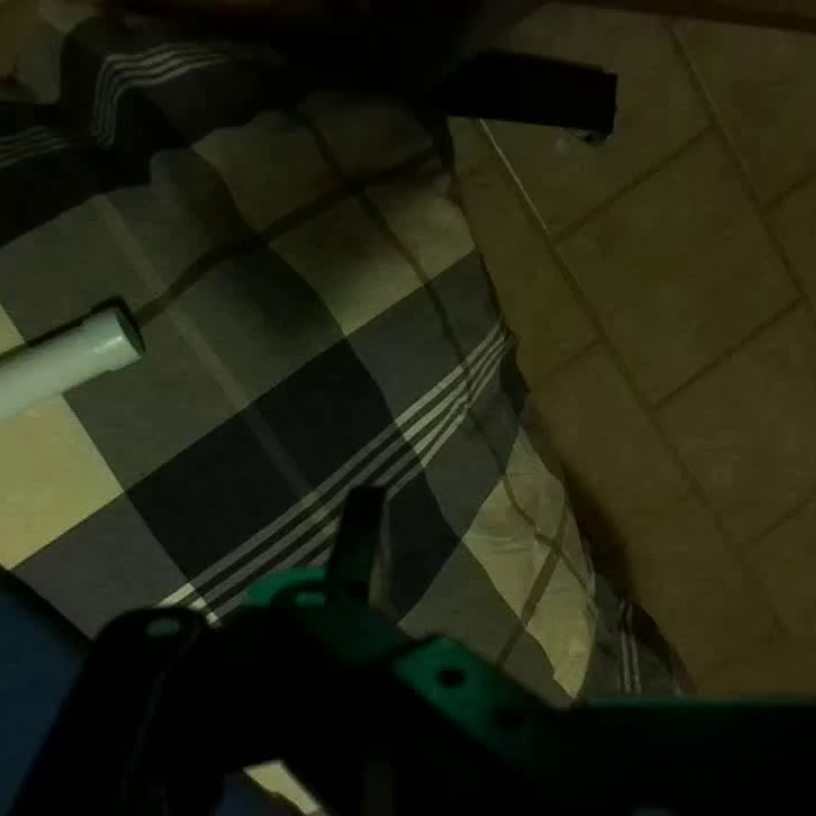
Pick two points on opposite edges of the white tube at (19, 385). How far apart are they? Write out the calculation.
True size ≈ 3.2 cm
Edge pixels: (5, 356), (29, 406)
Size in the image = sqrt((29 - 5)^2 + (406 - 356)^2) = 55 px
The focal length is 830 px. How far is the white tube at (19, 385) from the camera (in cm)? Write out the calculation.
Depth = focal length * true size / size in the image = 830 * 3.2 / 55 = 48.3 cm
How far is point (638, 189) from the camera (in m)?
1.29
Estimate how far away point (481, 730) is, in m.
0.08
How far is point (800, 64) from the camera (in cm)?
129.9
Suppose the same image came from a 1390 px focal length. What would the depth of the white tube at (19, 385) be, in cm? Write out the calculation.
Depth = focal length * true size / size in the image = 1390 * 3.2 / 55 = 80.9 cm
